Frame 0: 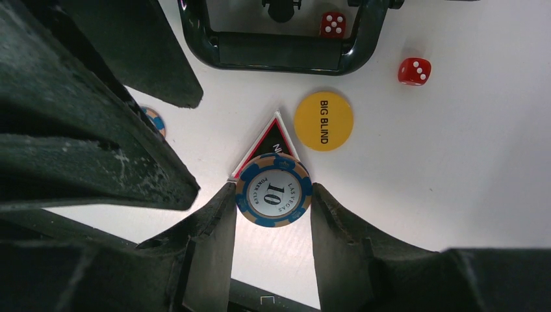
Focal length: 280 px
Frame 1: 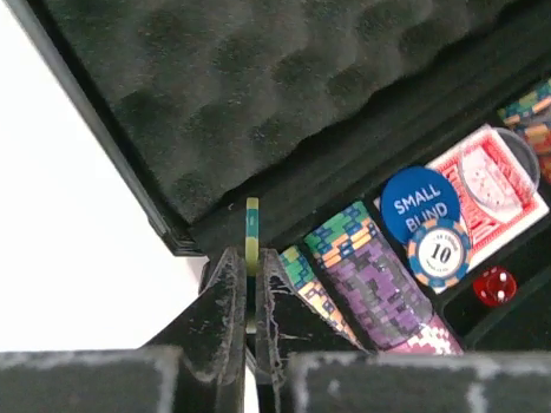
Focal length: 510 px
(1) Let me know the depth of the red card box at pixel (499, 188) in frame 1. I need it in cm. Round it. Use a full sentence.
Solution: Along the camera's viewing axis, the red card box at pixel (499, 188) in frame 1 is 31 cm out.
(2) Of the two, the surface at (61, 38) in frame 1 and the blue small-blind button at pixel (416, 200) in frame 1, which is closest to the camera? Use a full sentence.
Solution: Looking at the surface at (61, 38) in frame 1 and the blue small-blind button at pixel (416, 200) in frame 1, what sits nearer the lens is the surface at (61, 38) in frame 1.
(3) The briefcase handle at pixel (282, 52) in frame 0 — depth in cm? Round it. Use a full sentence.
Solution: The camera sees the briefcase handle at pixel (282, 52) in frame 0 at a depth of 20 cm.
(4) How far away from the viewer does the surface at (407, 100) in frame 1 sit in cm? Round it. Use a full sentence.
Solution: The z-distance from the camera to the surface at (407, 100) in frame 1 is 28 cm.
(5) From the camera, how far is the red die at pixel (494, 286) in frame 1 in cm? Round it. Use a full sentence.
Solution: The distance between the camera and the red die at pixel (494, 286) in frame 1 comes out to 30 cm.
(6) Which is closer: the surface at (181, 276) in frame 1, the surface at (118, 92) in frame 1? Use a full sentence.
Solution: Of the surface at (181, 276) in frame 1 and the surface at (118, 92) in frame 1, the one in front from the camera's view is the surface at (118, 92) in frame 1.
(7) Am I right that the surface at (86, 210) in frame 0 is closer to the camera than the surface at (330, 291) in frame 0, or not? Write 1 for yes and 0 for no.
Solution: 0
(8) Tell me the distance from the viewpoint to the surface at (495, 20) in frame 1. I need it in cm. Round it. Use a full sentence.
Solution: The depth of the surface at (495, 20) in frame 1 is 30 cm.
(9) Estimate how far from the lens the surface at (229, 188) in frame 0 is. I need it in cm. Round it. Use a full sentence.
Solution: The camera is separated from the surface at (229, 188) in frame 0 by 13 cm.
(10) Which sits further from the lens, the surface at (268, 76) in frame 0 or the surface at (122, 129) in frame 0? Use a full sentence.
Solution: Between the surface at (122, 129) in frame 0 and the surface at (268, 76) in frame 0, the one lying at greater depth is the surface at (268, 76) in frame 0.
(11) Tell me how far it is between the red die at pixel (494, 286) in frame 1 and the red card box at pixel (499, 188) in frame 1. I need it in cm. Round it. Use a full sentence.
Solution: The distance of the red die at pixel (494, 286) in frame 1 from the red card box at pixel (499, 188) in frame 1 is about 6 cm.
